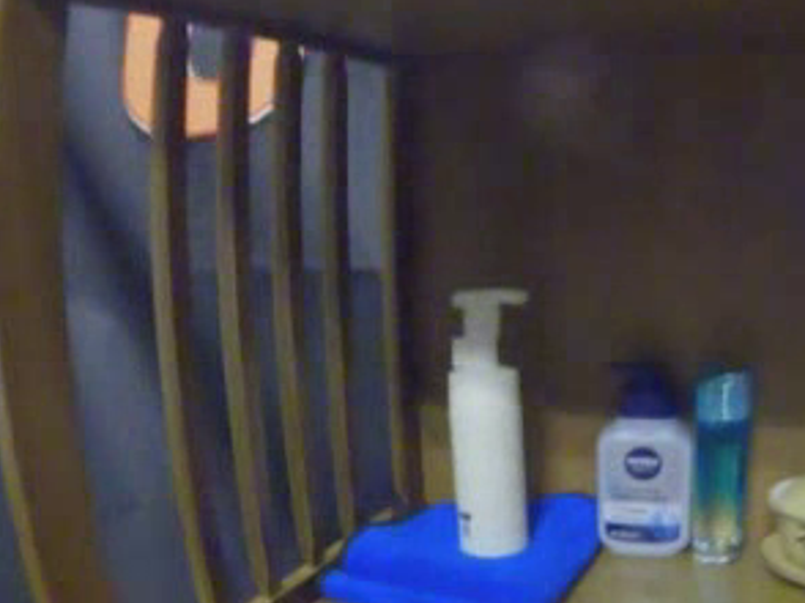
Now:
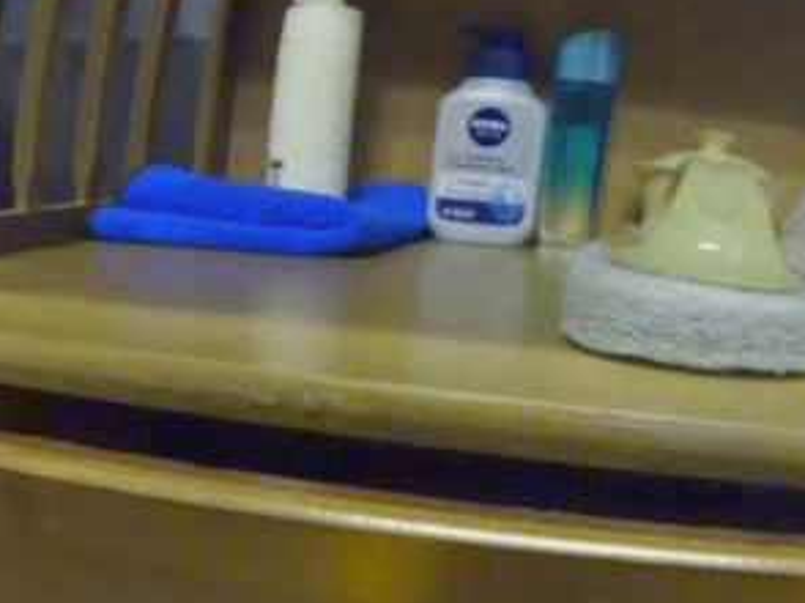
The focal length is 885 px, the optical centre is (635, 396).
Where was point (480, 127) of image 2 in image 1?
[635, 464]
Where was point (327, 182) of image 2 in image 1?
[510, 534]
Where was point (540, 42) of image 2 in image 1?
[680, 378]
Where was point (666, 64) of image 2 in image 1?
[796, 380]
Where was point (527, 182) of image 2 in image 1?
[680, 505]
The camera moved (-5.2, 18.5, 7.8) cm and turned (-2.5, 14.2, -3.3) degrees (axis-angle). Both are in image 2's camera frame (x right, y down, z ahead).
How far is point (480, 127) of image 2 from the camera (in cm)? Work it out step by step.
In image 1: (635, 464)
Lens distortion: too large to triangulate
Depth by eye ≈ 45.4 cm
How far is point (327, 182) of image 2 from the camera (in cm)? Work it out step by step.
In image 1: (510, 534)
Lens distortion: too large to triangulate
Depth by eye ≈ 42.8 cm
